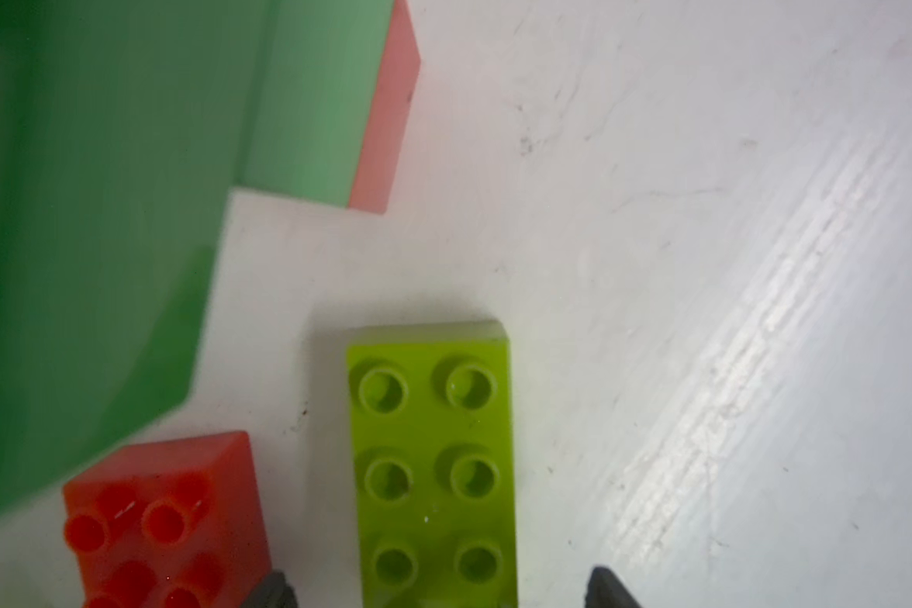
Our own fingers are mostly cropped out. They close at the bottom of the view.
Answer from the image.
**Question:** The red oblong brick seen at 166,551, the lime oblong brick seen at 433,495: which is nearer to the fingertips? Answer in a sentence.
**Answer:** Given the red oblong brick seen at 166,551 and the lime oblong brick seen at 433,495, the closer one to the gripper is the lime oblong brick.

